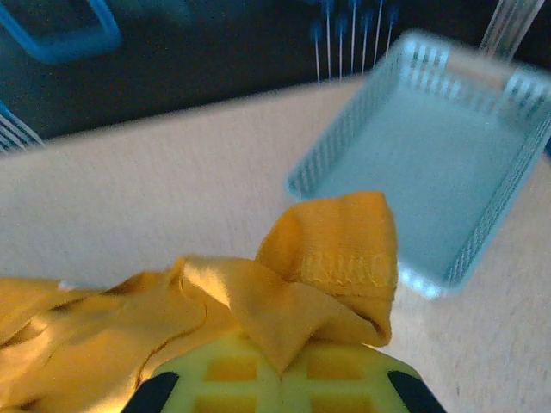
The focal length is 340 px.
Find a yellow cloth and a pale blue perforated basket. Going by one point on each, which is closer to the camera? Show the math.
Yellow cloth: pixel (295, 271), depth ≈ 9.2 cm
Pale blue perforated basket: pixel (444, 129), depth ≈ 46.8 cm
Compare the depths: 9.2 < 46.8
Closer to the camera: yellow cloth
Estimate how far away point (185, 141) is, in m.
0.538
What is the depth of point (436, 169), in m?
0.443
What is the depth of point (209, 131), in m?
0.539
